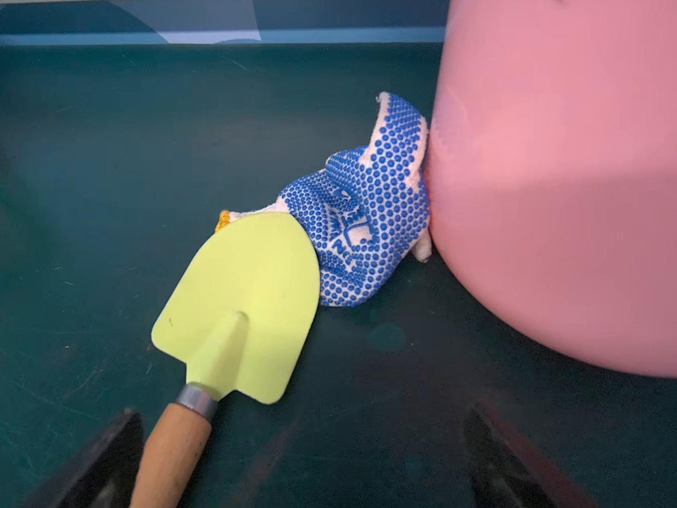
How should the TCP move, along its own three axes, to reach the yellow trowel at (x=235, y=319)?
Shift 1.3 inches left, 1.1 inches down and 3.2 inches forward.
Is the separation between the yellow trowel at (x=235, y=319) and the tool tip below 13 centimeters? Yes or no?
yes
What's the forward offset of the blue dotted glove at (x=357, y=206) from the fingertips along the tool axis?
Close to 4.9 inches.
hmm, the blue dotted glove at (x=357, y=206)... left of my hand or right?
It's right for the blue dotted glove at (x=357, y=206).
